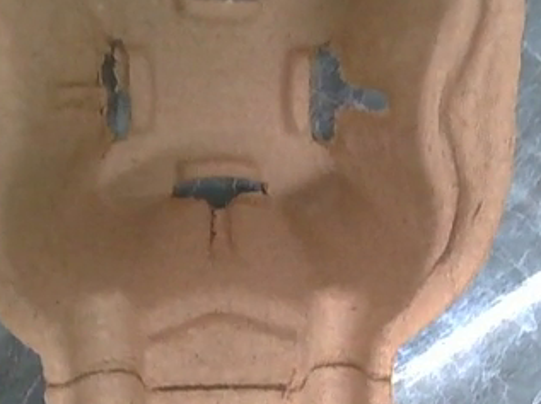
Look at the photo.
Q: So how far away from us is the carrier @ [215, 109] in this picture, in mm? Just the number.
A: 159
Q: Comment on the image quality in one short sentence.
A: The image is somewhat soft and low in resolution, with a bright glare on the metallic surface at the lower right.
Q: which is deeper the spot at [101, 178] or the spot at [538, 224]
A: spot at [538, 224]
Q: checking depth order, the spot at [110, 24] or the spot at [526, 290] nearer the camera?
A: spot at [110, 24]
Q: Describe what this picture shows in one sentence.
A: A brown molded tray, apparently made of pulp or cardboard, with several cut-out slots, lies on a shiny, scratched grey metallic surface.
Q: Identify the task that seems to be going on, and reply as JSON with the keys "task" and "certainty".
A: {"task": "possibly handling or inspecting a molded tray", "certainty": "low"}
